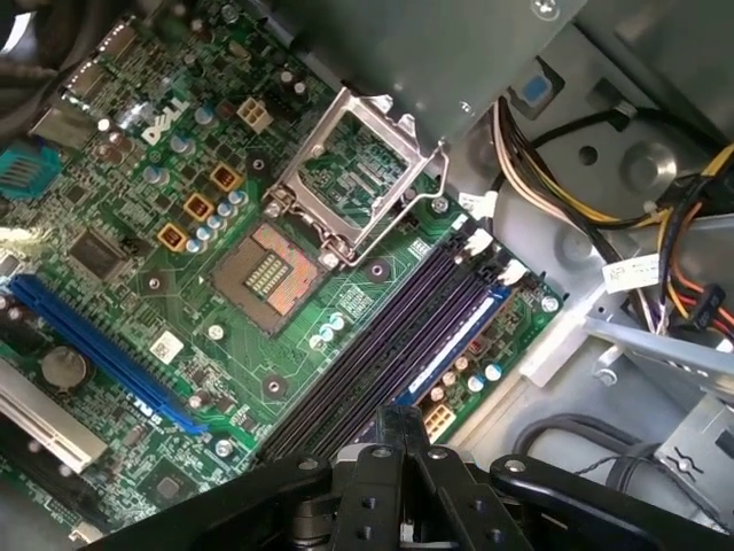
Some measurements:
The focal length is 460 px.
In this image, the depth of pixel (705, 358) is roughly 14.6cm.
In this image, the depth of pixel (651, 119) is roughly 22.7cm.
In this image, the depth of pixel (523, 25) is roughly 9.7cm.
